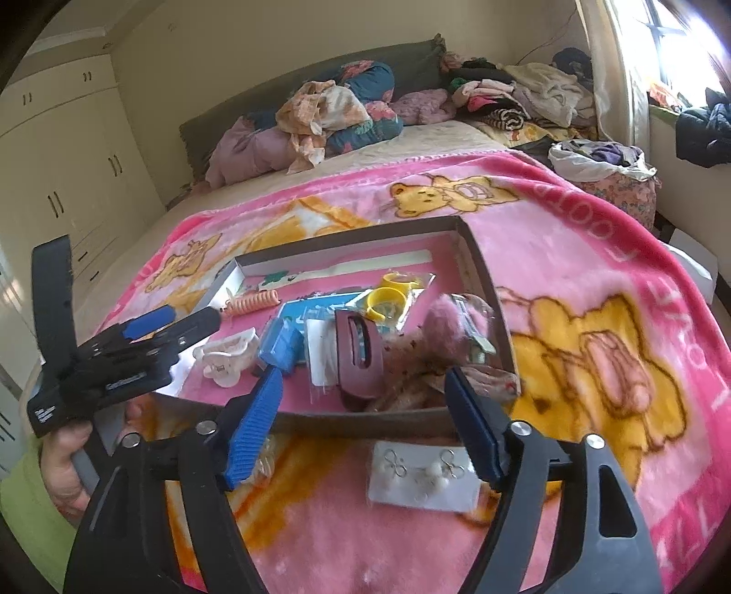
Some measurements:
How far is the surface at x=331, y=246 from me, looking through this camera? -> roughly 336 millimetres
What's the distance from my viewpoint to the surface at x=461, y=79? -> roughly 1154 millimetres
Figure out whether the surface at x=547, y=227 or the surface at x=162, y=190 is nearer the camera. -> the surface at x=547, y=227
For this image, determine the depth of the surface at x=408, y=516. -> roughly 125 millimetres
